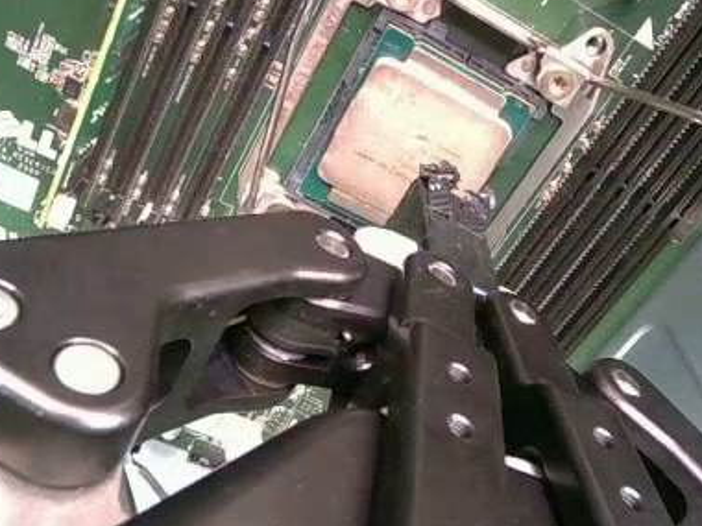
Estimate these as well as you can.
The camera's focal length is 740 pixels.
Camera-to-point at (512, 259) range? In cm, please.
About 22.0 cm

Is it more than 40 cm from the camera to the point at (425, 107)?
No

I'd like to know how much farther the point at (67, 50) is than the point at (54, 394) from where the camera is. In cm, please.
About 12.8 cm

